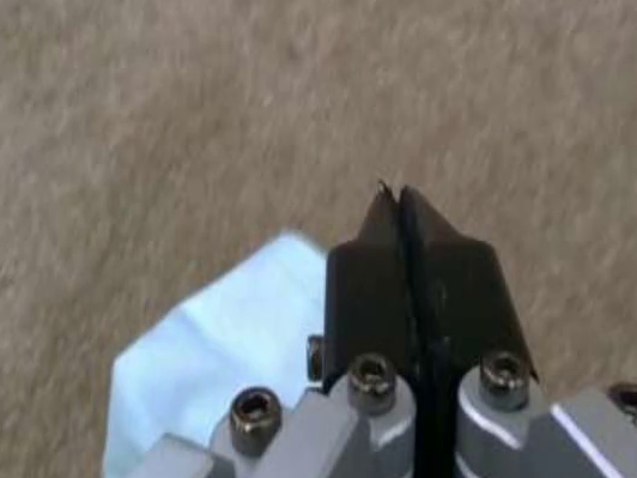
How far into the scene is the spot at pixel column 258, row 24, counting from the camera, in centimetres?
Approximately 22.5 cm.
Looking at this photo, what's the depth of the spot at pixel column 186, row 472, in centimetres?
Approximately 7.5 cm.
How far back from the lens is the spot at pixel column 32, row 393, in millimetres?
Maybe 180 mm.
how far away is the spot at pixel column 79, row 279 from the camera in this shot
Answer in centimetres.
Looks like 19.2 cm.
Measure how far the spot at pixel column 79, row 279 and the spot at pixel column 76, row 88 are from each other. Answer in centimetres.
About 6.1 cm.
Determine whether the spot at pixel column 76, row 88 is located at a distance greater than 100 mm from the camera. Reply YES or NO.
YES
